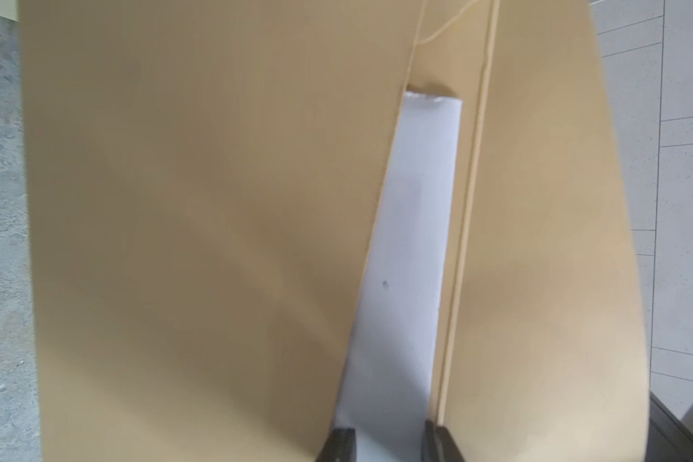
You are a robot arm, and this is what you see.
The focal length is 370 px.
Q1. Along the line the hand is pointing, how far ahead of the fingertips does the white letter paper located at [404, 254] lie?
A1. 12 mm.

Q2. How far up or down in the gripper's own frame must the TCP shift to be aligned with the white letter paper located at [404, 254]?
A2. Up 44 mm.

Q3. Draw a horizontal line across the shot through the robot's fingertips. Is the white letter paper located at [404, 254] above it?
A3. Yes.

